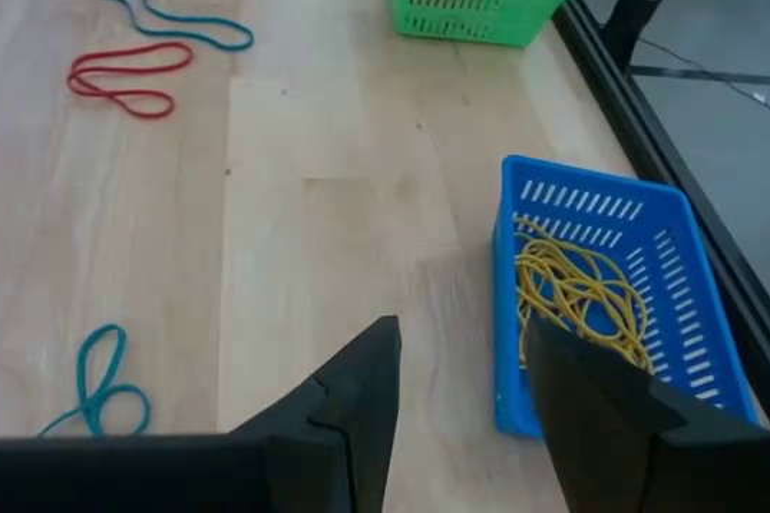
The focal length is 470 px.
Report the distance the blue basket located at (624, 217) lies ahead of the fingertips along the gripper's heading. I need it in inches. Format: JSON
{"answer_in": 7}
The green basket located at (478, 19) within 9 inches of the fingers' ends? Format: JSON
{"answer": false}
How far sideways must you move the gripper to be aligned with the blue basket located at (624, 217) in inches? Format: JSON Count right as positive.
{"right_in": 5}
